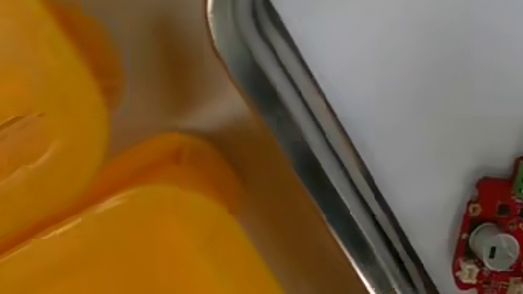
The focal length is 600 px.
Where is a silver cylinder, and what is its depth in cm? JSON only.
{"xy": [488, 244], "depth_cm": 24.6}
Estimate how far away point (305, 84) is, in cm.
23.2
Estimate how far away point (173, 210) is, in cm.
17.1
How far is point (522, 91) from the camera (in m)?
0.254
